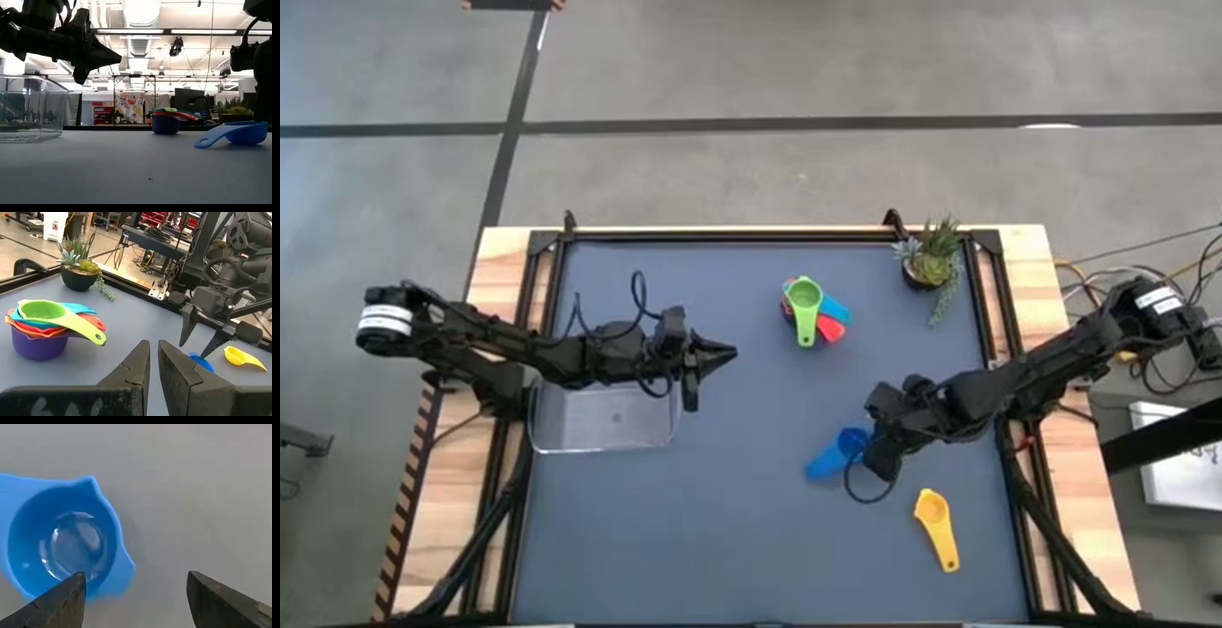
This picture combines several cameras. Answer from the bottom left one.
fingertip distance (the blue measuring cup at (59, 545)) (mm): 62
